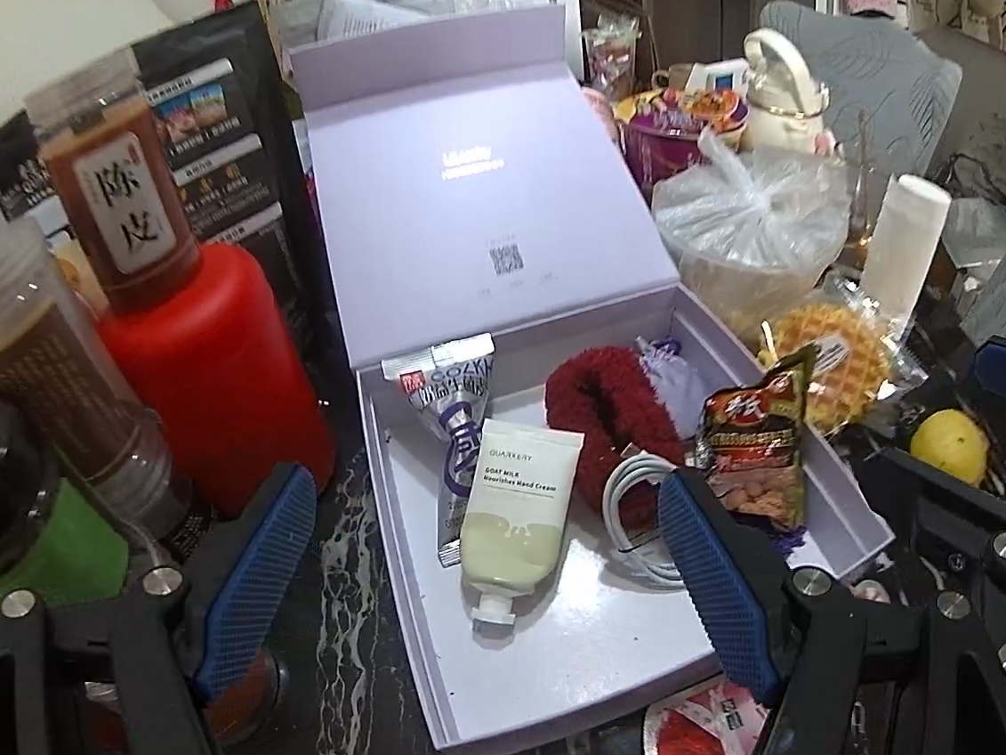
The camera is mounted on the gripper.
Looking at the picture, what's the actual width of the hand cream tube at (513, 511)? Give it in inches. Answer in JSON.
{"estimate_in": 2}
Between the red bottle at (197, 363) and the silver-purple tube at (454, 423), which is nearer the lens? Answer in JSON.
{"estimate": "red bottle"}
What's the camera's distance to the open lilac box at (478, 688)? Give it in inches. Answer in JSON.
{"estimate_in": 9}
